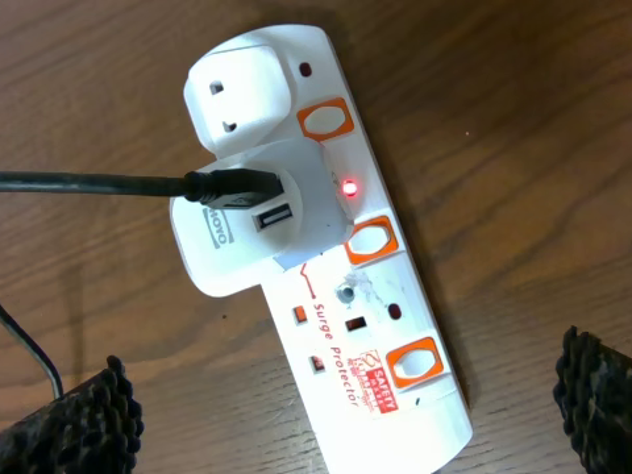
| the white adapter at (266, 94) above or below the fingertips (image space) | above |
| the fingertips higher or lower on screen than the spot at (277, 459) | higher |
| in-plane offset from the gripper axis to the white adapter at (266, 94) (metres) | 0.028 left / 0.050 up |
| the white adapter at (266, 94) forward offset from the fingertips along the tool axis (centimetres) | 11.6 |
